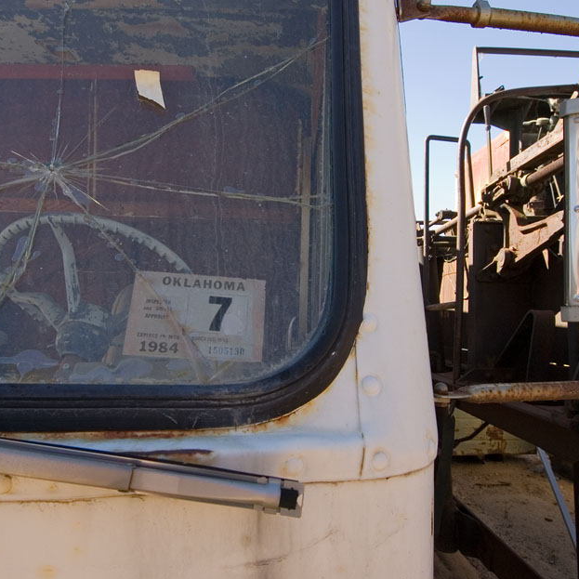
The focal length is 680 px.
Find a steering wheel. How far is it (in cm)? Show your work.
Pixel: (79, 313)
Edges: (14, 222), (118, 332)
Size in pixels = √((118 − 14)² + (332 − 222)²) = 151 px
Real size ≈ 34.8 cm
Distance = focal length × real size ÷ size in pixels = 680 × 34.8 ÷ 151 = 156.7 cm
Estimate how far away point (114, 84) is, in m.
1.68
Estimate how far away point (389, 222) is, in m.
1.61
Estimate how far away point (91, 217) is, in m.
1.62
